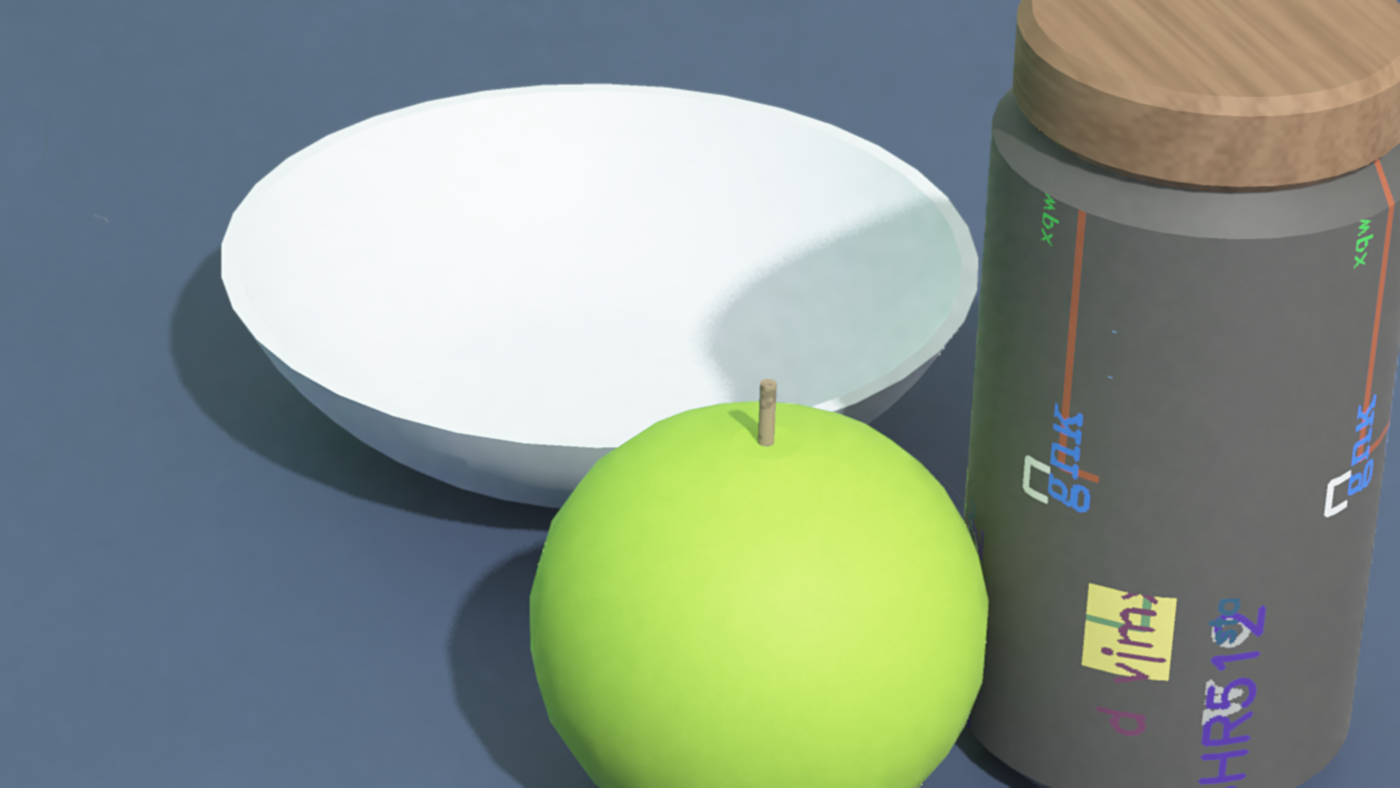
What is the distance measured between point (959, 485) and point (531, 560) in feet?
0.26

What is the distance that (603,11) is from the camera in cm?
87.6

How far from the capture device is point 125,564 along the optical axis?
68.2 cm

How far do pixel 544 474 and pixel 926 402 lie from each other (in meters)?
0.10

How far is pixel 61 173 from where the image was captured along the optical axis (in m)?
0.80

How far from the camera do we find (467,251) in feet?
2.48

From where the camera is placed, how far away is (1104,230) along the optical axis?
1.882 ft

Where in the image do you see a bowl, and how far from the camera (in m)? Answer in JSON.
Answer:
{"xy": [589, 274], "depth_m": 0.760}

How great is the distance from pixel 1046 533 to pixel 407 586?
0.13m

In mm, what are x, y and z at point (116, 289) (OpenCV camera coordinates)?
(-110, -20, 764)

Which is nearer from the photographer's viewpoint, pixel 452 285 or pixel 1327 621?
pixel 1327 621

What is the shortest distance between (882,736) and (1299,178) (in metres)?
0.10

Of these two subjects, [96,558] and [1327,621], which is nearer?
[1327,621]

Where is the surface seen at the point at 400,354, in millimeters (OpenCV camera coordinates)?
(-54, -7, 735)

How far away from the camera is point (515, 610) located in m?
0.67

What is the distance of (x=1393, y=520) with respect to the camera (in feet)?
2.31

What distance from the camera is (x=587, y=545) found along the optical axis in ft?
1.95

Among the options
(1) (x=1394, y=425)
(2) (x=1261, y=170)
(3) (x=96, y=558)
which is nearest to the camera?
(2) (x=1261, y=170)
